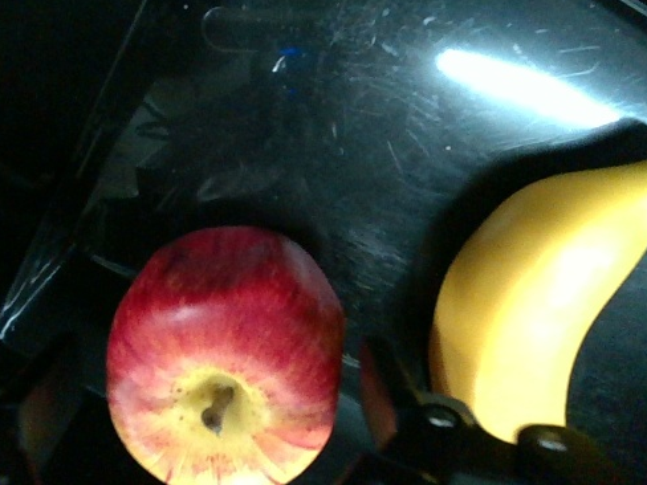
What move in the plane perpendicular to the gripper's axis makes the tool tip face the banana head-on, in m? No need to be exact. Return JSON. Count right and up as positive. Answer: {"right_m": 0.09, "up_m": 0.03}
Quick sanity check: is the apple near (x=226, y=342) closer than 0.07 m to the end effector tips? Return JSON. Answer: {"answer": true}
